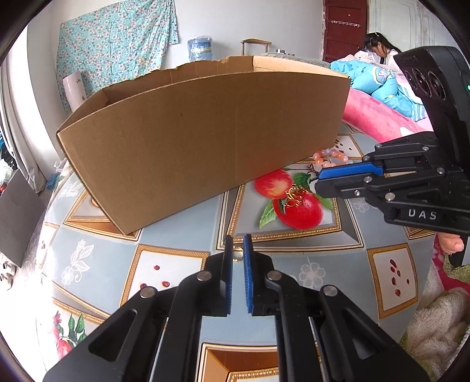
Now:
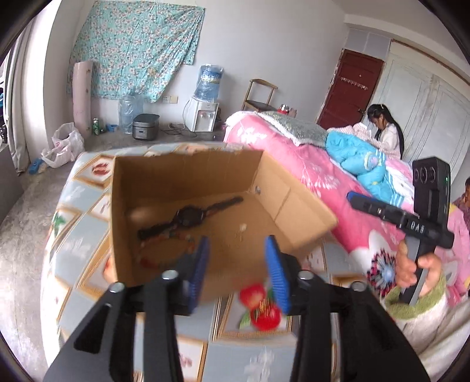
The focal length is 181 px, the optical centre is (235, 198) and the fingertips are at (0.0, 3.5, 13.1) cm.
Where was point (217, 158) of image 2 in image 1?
[205, 68]
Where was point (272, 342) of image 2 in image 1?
[316, 246]
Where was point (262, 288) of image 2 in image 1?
[285, 172]
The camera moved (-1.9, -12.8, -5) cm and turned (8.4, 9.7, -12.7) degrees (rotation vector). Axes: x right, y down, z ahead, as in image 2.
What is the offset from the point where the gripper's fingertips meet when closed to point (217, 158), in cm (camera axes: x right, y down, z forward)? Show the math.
Same point in image 1: (205, 68)
Lens distortion: too large to triangulate
Depth by eye ≈ 32.9 cm
Right of the camera = (x − centre x) × depth ÷ focal length = (217 − 235) × 32.9 ÷ 181 = -3.3 cm
Down from the camera = (y − centre y) × depth ÷ focal length = (158 − 198) × 32.9 ÷ 181 = -7.3 cm
From the fingertips = (right, down, depth) − fingertips = (-3.3, -7.3, 32.9) − (0.0, 3.5, 13.1) = (-3.3, -10.8, 19.8) cm
Between the fingers? no
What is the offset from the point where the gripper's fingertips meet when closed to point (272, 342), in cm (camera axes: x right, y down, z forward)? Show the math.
Same point in image 1: (316, 246)
Lens distortion: too large to triangulate
Depth by eye ≈ 18.7 cm
Right of the camera ≈ 5.0 cm
Down from the camera ≈ 19.8 cm
From the fingertips = (right, down, depth) − fingertips = (5.0, 19.8, 18.7) − (0.0, 3.5, 13.1) = (5.0, 16.3, 5.6) cm
Between the fingers? no
